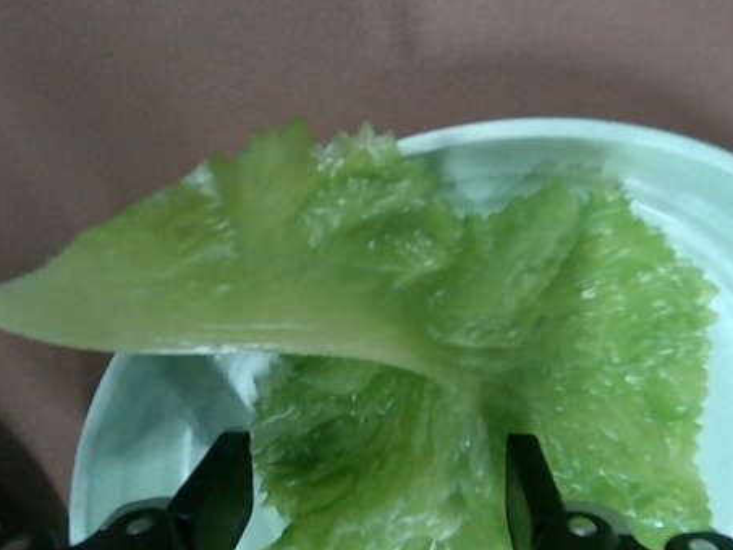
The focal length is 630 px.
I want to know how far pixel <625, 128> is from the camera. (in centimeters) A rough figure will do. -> 11 centimeters
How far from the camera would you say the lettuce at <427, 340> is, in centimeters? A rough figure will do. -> 12 centimeters
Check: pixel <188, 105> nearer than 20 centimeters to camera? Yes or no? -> yes
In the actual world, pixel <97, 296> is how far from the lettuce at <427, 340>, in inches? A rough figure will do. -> 2 inches
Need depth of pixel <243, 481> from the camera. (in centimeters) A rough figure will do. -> 16 centimeters
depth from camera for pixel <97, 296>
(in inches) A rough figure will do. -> 4 inches
